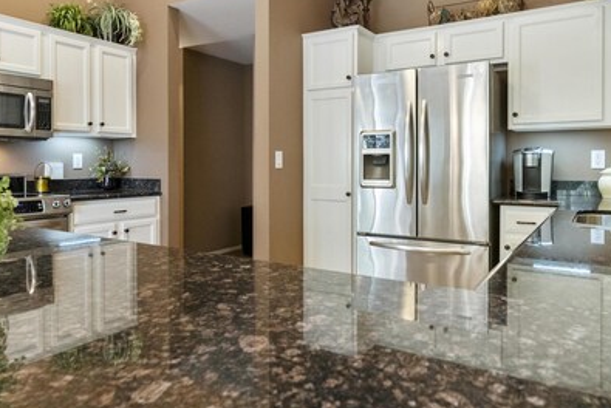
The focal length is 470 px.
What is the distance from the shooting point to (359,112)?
3.36m

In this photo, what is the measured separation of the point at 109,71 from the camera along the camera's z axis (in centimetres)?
395

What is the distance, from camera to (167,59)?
4051mm

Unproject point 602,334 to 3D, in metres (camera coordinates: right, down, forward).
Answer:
(0.35, 0.15, 0.56)

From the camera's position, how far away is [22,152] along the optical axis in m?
3.75

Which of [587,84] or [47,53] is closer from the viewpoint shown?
[587,84]

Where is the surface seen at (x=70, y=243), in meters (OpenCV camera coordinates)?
(-0.62, 0.10, 1.26)

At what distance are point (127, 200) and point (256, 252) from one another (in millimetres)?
1134

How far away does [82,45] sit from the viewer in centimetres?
375

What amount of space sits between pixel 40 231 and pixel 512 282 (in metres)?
1.35

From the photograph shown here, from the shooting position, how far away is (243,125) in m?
6.19

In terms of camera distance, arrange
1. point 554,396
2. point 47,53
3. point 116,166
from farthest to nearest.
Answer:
point 116,166, point 47,53, point 554,396

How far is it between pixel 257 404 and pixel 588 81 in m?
3.27

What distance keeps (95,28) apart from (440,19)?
2858mm

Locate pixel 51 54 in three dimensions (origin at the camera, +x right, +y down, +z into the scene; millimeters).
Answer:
(-1929, -1139, 3567)

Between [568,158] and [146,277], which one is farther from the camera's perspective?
[568,158]

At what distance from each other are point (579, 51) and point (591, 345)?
3.04 m

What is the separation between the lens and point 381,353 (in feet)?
1.67

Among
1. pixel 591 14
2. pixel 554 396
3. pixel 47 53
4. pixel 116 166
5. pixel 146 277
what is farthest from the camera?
pixel 116 166

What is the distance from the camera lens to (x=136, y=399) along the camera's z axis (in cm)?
42

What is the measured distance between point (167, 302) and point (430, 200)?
2.60 meters

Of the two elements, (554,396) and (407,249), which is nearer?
(554,396)

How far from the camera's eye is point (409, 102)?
10.3 ft
